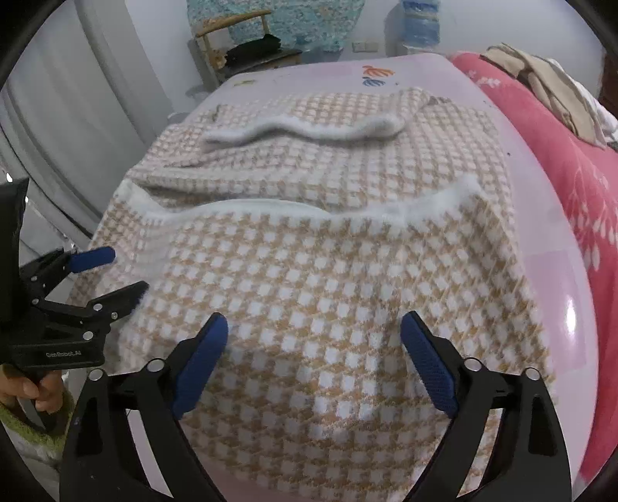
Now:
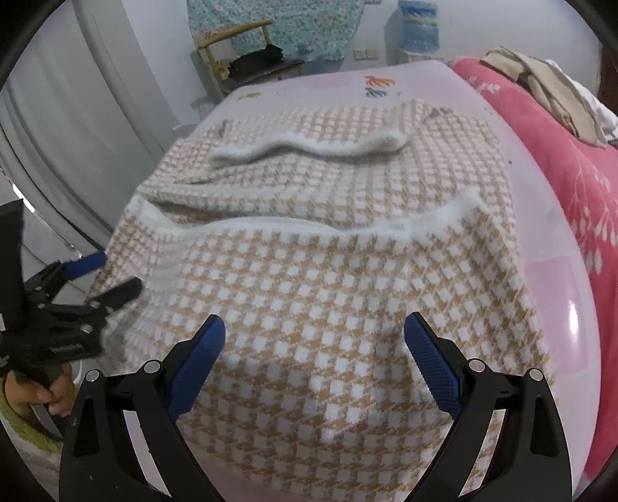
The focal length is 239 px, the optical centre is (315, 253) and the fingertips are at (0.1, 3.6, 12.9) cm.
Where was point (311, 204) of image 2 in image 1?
[303, 186]
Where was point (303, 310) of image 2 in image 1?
[291, 295]
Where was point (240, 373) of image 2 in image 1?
[224, 362]
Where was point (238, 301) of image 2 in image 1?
[223, 286]
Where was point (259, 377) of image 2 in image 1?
[243, 366]
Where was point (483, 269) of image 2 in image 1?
[482, 257]
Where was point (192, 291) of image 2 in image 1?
[176, 276]
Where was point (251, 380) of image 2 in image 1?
[235, 369]
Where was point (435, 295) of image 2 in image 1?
[432, 284]
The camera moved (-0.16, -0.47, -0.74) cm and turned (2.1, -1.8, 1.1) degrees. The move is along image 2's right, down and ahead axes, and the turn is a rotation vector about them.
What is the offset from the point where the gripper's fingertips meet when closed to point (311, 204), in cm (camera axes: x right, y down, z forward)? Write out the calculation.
Match in image 1: (303, 186)
Lens distortion: small
With the camera's turn undone = (303, 186) rotated by (-2.1, 1.8, -1.1) degrees = (309, 196)
Parallax in y = 196 - 204 = -8 px, too small to triangulate
Depth ≈ 16.0 cm
Right of the camera = (x - centre x) · depth / focal length = (311 - 315) · 16.0 / 239 = -0.3 cm
Down from the camera = (y - centre y) · depth / focal length = (204 - 253) · 16.0 / 239 = -3.3 cm
Offset = (right, down, depth) - fingertips = (-0.3, -3.3, 16.0) - (0.1, 3.6, 12.9) = (-0.4, -6.9, 3.1) cm
If I closed now, would that point be between the fingertips? no
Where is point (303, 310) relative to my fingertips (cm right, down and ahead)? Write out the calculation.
Match in image 1: (291, 295)
Lens distortion: small
With the camera's turn undone = (291, 295) rotated by (-2.1, 1.8, -1.1) degrees = (299, 304)
Parallax in y = 304 - 310 = -6 px, too small to triangulate
Depth ≈ 13.3 cm
Right of the camera = (x - centre x) · depth / focal length = (303 - 315) · 13.3 / 239 = -0.7 cm
Down from the camera = (y - centre y) · depth / focal length = (310 - 253) · 13.3 / 239 = 3.2 cm
Offset = (right, down, depth) - fingertips = (-0.7, 3.2, 13.3) - (0.1, 3.6, 12.9) = (-0.8, -0.4, 0.4) cm
If I closed now, would that point be between the fingertips? yes
